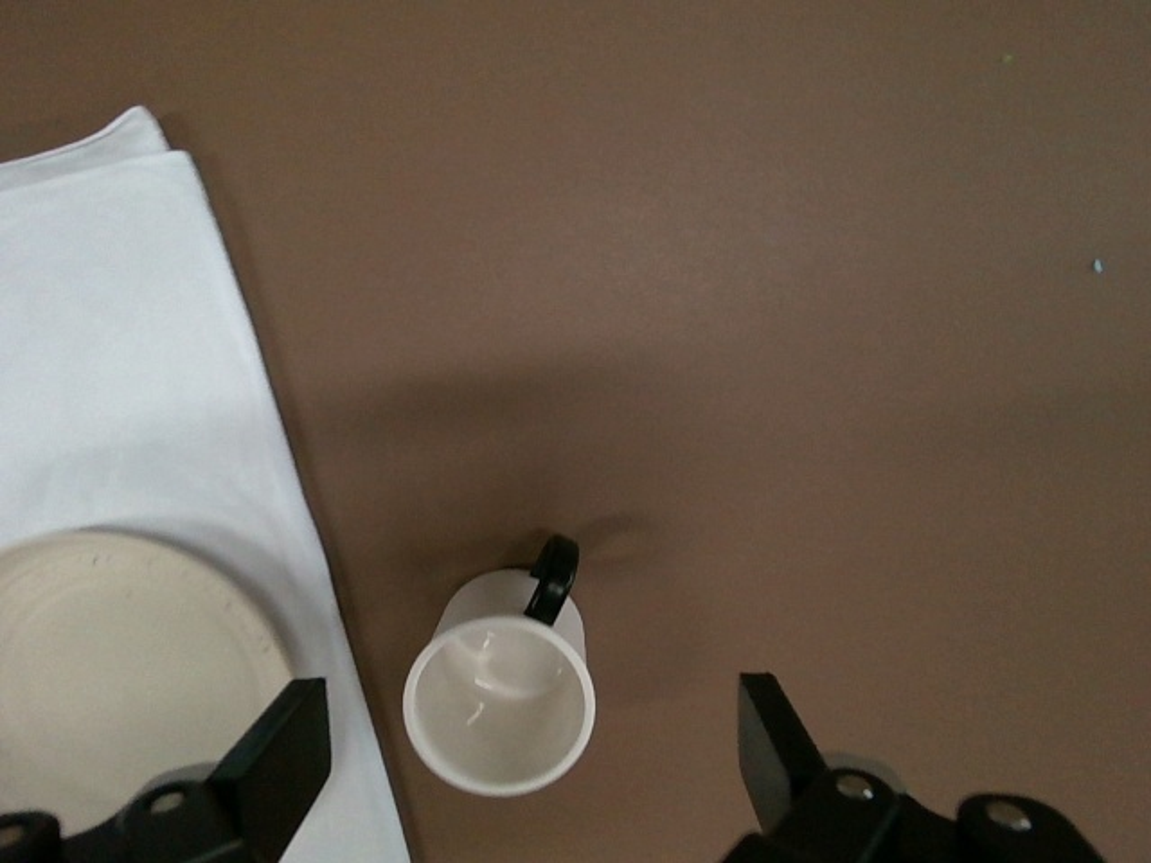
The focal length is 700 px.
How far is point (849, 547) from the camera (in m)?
0.419
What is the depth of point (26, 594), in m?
0.406
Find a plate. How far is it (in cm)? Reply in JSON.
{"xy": [141, 664], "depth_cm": 41.5}
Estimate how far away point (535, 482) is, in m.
0.412
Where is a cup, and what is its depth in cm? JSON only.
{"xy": [497, 693], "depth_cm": 42.6}
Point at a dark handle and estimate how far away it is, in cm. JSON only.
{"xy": [558, 561], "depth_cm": 37.9}
